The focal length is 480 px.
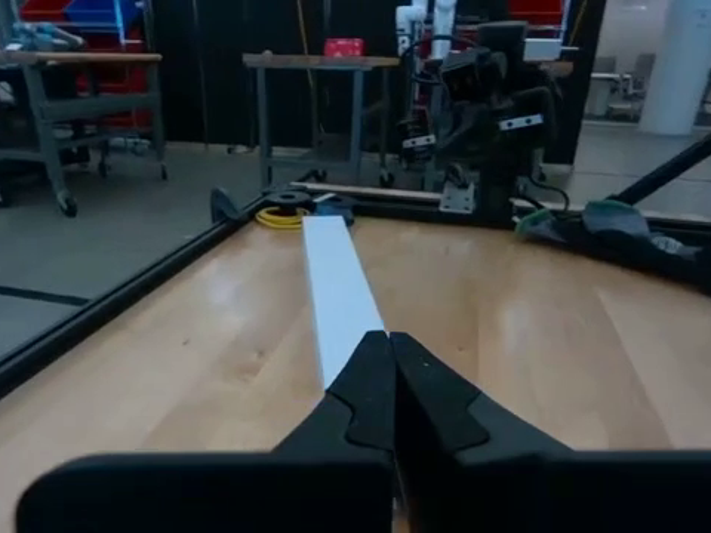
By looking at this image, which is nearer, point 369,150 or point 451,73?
point 451,73

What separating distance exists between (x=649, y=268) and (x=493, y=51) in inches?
12.78

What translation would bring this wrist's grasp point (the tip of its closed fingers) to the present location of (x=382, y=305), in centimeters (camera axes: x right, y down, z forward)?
(1.9, 2.0, 38.6)

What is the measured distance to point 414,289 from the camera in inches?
21.05

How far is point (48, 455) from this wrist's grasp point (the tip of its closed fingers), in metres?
0.29

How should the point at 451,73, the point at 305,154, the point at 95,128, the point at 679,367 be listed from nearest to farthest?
the point at 679,367
the point at 451,73
the point at 305,154
the point at 95,128

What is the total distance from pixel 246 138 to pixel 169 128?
34.24 inches

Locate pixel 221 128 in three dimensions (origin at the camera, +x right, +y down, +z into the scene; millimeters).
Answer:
(-1317, -1360, 4704)

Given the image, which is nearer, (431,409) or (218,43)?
(431,409)

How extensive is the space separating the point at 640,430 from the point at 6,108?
3904mm

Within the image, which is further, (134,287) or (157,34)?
(157,34)

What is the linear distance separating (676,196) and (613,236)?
3.54 metres

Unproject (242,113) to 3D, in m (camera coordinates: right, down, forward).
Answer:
(-1.089, -1.472, 4.604)

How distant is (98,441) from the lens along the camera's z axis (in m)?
0.31

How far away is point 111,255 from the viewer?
96.13 inches

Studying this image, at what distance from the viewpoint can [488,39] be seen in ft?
1.91

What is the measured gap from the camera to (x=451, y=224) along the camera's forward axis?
74.8 cm

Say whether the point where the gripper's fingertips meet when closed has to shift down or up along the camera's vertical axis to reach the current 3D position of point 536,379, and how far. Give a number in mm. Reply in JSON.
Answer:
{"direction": "down", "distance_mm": 71}

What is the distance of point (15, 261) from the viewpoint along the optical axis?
7.672ft

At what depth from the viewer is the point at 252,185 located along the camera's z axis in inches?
147.63

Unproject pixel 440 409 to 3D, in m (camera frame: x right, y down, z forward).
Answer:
(0.012, 0.021, 0.070)

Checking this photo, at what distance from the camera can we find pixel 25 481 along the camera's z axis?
0.28m

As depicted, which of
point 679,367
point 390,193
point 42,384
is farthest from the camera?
point 390,193

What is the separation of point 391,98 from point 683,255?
2.97 m

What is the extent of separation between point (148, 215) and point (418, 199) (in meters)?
2.66

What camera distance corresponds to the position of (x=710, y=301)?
524 millimetres

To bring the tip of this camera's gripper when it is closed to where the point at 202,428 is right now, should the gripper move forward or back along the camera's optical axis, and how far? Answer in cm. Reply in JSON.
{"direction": "forward", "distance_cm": 21.5}
